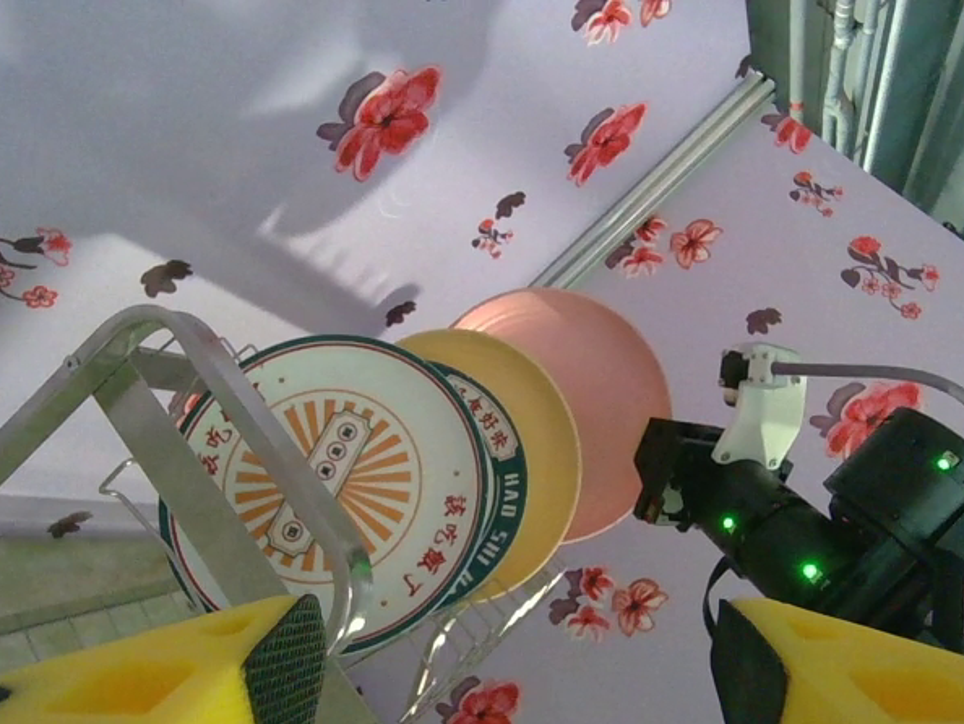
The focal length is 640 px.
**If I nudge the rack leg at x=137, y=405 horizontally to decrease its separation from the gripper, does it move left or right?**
right

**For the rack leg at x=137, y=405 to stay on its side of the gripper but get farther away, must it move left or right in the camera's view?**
left

